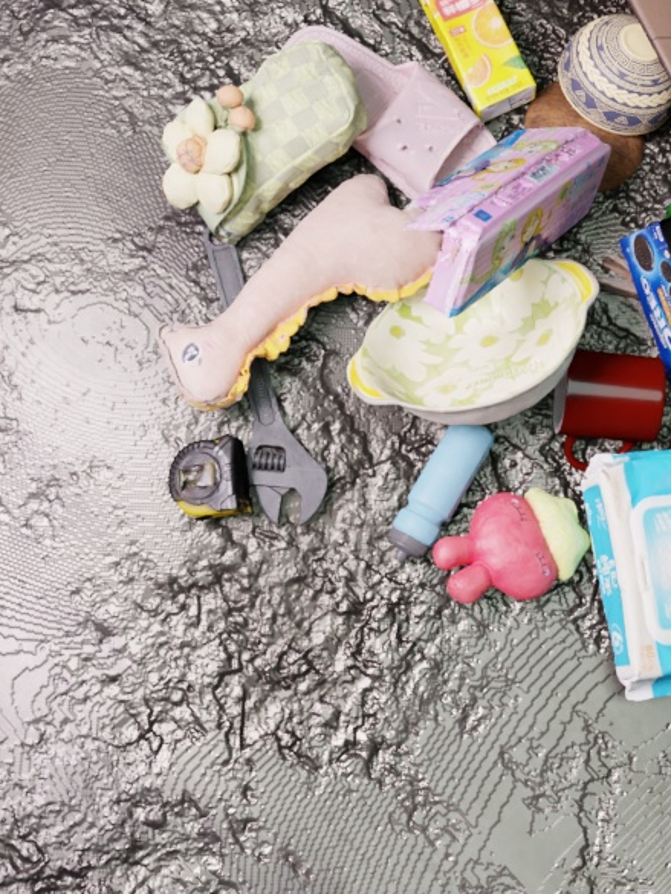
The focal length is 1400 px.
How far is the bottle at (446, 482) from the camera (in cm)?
116.5
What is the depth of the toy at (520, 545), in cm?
115.3
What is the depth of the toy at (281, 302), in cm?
116.5
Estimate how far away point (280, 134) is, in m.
1.113
